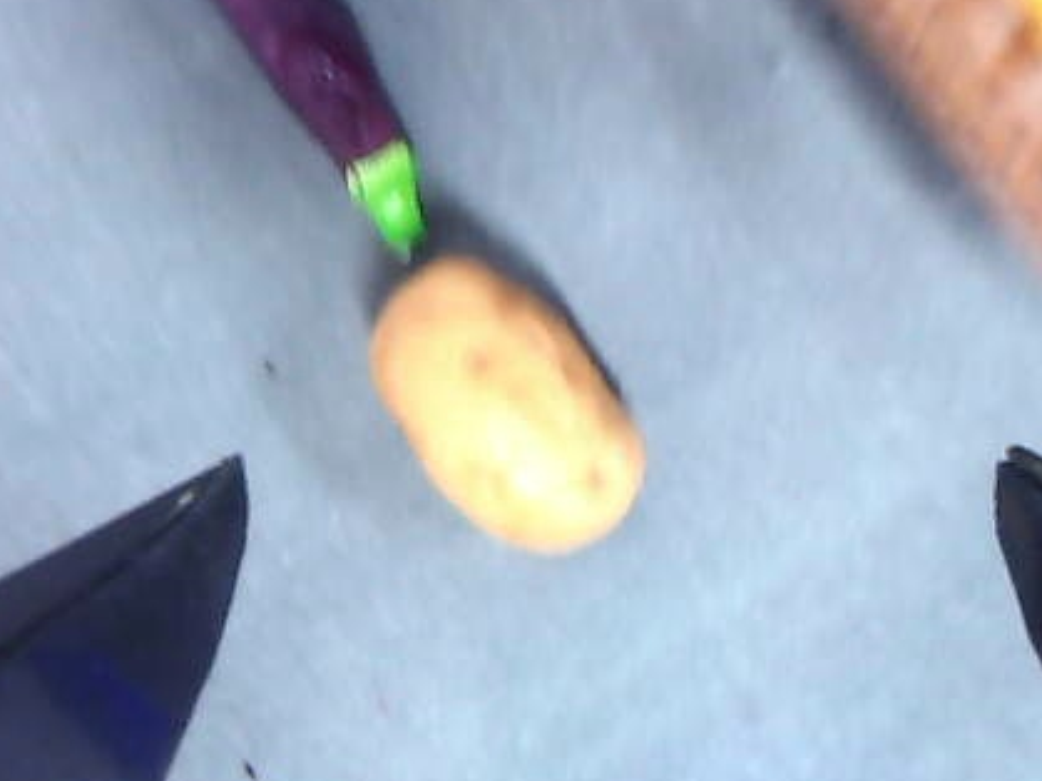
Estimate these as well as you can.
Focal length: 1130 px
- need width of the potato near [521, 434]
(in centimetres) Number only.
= 5.6
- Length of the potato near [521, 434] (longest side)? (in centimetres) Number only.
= 9.3
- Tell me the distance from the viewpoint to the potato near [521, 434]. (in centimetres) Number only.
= 31.4
